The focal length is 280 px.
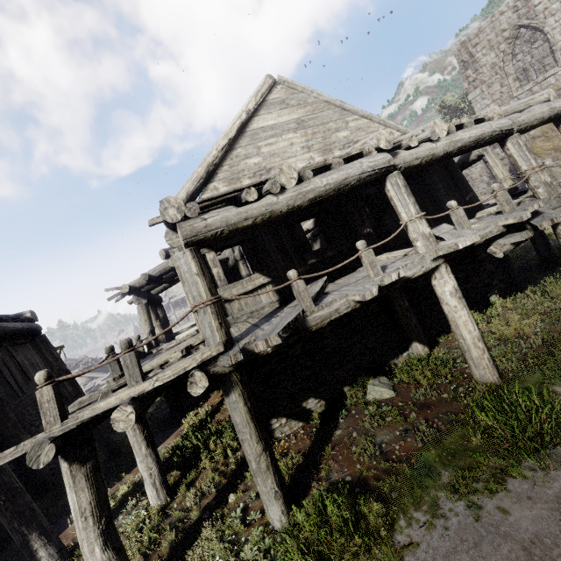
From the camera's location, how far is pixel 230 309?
682 cm

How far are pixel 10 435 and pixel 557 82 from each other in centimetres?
2743

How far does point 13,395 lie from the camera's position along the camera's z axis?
33.1 ft

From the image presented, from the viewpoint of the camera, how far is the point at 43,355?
920 centimetres

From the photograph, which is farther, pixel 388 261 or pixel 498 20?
pixel 498 20

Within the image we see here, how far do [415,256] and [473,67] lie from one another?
1849cm

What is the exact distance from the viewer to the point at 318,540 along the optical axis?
3.88 m

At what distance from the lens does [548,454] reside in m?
3.57

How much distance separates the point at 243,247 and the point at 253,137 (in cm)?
326

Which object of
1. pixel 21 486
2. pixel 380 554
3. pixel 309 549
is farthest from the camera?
pixel 21 486

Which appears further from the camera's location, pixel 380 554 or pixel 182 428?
pixel 182 428

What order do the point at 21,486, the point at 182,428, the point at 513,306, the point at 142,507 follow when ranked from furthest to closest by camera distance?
the point at 182,428 → the point at 513,306 → the point at 142,507 → the point at 21,486

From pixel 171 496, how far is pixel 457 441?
5748 mm

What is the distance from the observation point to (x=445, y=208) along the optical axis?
30.2 feet

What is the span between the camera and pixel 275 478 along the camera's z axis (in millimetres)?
4352

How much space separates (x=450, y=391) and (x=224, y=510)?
5.02 m

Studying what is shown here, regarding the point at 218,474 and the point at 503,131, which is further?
the point at 503,131

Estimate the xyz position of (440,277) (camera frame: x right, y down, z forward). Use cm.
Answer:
(324, -6, 568)

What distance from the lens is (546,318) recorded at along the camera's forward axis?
6863 millimetres

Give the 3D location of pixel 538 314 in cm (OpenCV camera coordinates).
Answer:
(682, 89, 741)

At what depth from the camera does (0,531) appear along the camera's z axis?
268 inches

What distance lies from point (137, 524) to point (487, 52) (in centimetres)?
2529

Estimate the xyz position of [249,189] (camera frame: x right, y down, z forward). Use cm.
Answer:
(-58, -168, 520)
